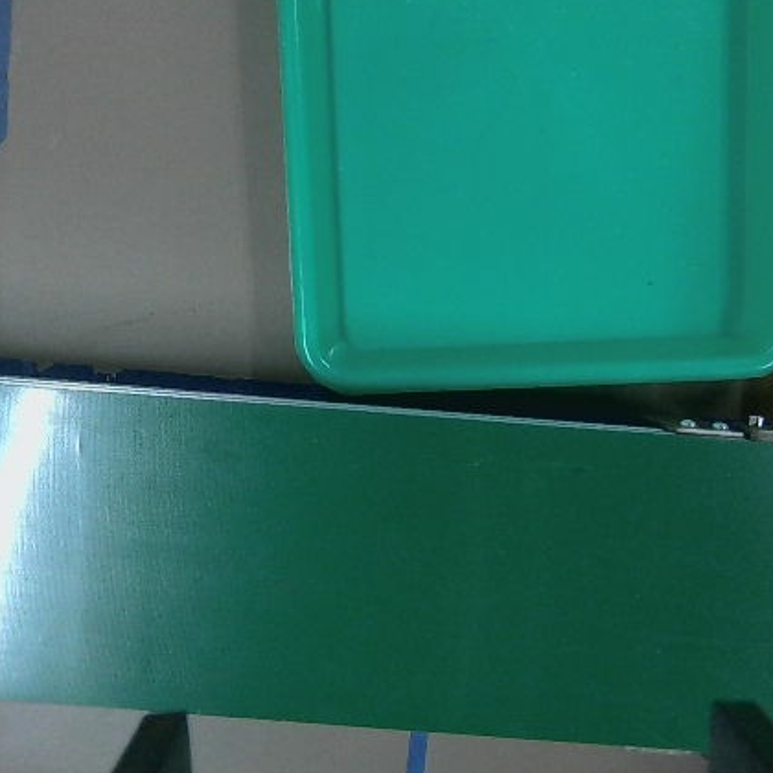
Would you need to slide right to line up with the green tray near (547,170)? yes
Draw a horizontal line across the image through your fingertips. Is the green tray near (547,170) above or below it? above
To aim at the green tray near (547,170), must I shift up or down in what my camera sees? up
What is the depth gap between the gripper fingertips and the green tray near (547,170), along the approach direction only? about 29.1 cm
